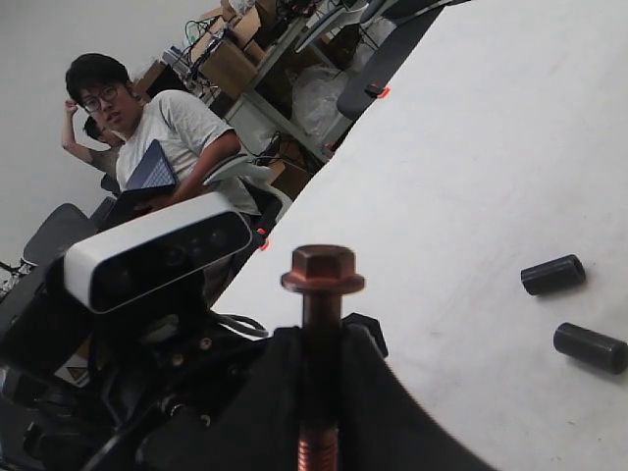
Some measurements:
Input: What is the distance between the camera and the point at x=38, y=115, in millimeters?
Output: Around 2394 mm.
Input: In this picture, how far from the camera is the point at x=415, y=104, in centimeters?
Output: It's roughly 62.2 cm from the lens.
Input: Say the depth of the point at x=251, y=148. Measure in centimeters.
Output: About 182.7 cm.
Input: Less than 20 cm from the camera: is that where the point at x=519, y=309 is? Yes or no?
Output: No.
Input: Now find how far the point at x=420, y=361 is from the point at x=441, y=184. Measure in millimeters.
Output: About 184 mm apart.
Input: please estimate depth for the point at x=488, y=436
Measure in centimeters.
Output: Its depth is about 28.4 cm.
